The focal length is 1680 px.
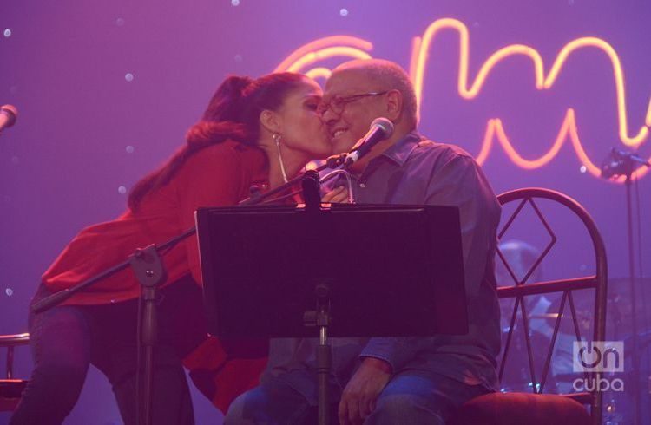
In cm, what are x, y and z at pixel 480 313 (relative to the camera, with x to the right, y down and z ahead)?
(38, 25, 409)

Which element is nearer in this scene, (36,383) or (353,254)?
(353,254)

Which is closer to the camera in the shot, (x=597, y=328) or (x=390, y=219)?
(x=390, y=219)

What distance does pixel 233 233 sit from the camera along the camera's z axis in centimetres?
352

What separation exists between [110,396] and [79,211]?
1.16m

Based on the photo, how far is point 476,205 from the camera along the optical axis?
161 inches

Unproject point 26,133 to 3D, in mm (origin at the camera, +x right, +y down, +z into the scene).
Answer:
(-1848, -491, 10383)

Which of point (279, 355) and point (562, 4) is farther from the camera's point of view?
point (562, 4)

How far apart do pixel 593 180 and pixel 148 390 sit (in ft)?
24.5

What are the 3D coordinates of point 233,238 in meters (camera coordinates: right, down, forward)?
(-0.19, 0.05, 3.52)

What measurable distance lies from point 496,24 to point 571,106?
735 millimetres

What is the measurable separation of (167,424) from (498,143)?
648 cm

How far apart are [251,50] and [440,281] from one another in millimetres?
7609

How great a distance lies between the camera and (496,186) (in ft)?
36.5

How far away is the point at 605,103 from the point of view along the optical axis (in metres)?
11.1

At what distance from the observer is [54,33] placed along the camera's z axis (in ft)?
34.9

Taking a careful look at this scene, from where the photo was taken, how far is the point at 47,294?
17.1 feet

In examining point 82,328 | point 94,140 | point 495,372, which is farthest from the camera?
point 94,140

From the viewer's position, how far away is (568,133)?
1100cm

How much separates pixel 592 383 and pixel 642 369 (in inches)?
264

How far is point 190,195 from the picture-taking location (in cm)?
511

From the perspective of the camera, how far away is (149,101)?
34.8ft

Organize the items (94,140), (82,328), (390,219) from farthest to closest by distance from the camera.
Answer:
(94,140) > (82,328) > (390,219)
